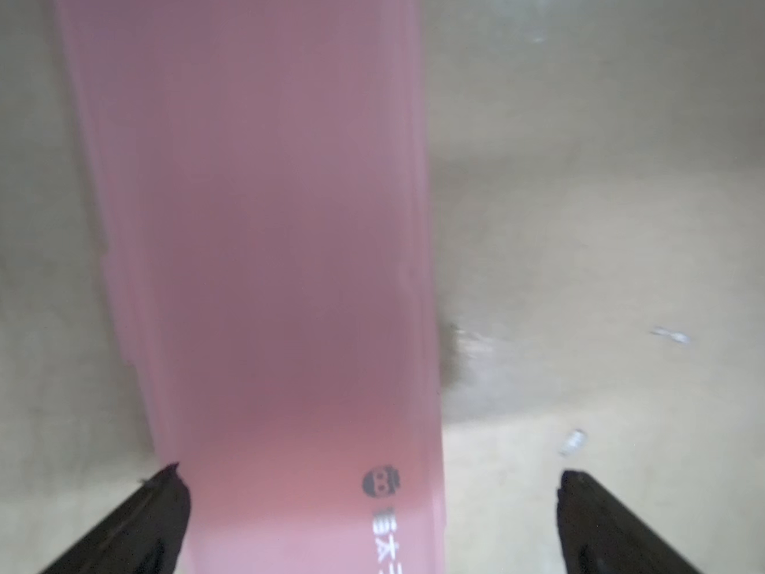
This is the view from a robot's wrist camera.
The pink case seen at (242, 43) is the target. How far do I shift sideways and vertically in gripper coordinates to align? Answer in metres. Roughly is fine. Left: 0.03 metres and up: 0.09 metres.
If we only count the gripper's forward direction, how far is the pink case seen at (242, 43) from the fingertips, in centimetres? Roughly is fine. Approx. 4 centimetres.
